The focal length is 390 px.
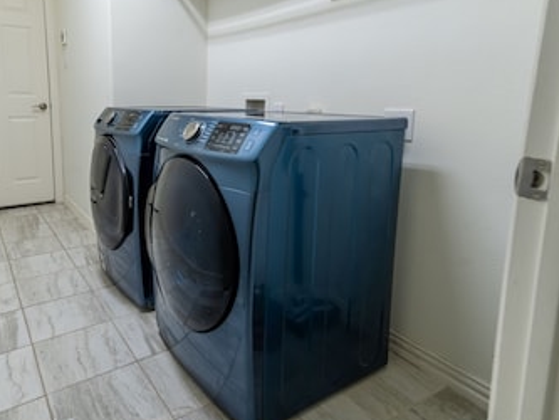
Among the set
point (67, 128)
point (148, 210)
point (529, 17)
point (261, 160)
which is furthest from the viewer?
point (67, 128)

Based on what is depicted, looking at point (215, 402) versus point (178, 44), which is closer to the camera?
point (215, 402)

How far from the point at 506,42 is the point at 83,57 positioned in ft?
7.94

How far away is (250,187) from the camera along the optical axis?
1.06 m

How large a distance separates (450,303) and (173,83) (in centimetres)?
183

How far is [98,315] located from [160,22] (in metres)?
1.68

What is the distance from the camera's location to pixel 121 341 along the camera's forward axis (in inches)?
64.9

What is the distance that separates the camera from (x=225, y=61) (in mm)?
2293

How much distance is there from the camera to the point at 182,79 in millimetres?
2342

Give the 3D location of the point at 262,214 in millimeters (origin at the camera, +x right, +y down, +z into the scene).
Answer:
(-59, 4, 1088)

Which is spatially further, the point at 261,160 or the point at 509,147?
the point at 509,147

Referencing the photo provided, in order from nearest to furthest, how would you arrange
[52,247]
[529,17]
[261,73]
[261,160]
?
1. [261,160]
2. [529,17]
3. [261,73]
4. [52,247]

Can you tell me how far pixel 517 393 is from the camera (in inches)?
25.9

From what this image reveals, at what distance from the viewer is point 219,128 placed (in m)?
1.14

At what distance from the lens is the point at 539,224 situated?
1.91ft

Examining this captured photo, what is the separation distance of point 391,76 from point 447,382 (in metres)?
1.13

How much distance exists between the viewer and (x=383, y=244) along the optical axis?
153 cm

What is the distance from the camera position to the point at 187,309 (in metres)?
1.35

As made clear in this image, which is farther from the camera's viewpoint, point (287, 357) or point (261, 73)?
point (261, 73)

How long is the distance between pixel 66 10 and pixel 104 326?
2419mm

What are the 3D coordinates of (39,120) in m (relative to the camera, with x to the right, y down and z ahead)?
(-2.18, -0.81, 3.14)

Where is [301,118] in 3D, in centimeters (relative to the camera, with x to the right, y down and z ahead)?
(6, -31, 131)

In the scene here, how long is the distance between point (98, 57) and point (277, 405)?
6.89 ft
